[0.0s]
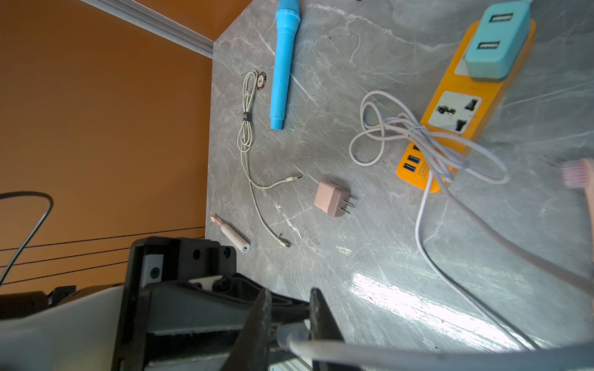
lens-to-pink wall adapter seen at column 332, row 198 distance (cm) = 31.6
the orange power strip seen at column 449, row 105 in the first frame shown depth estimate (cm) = 21.3
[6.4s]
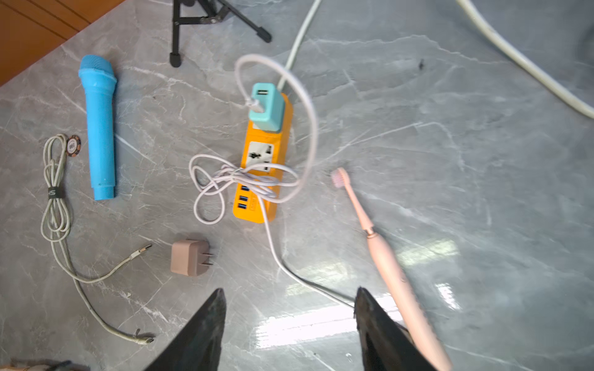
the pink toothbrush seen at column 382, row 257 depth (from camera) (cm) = 23.1
